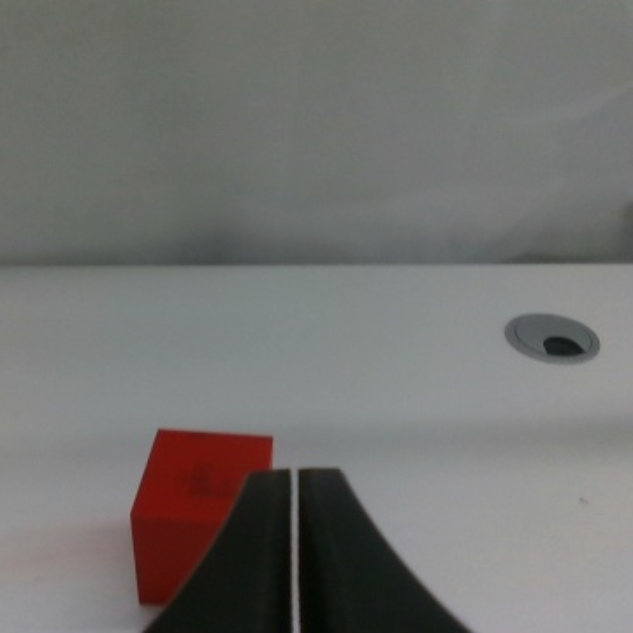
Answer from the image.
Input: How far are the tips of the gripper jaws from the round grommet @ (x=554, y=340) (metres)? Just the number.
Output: 0.428
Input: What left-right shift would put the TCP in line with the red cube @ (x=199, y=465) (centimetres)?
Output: left: 3.3
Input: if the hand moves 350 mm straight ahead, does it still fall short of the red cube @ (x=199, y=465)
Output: no
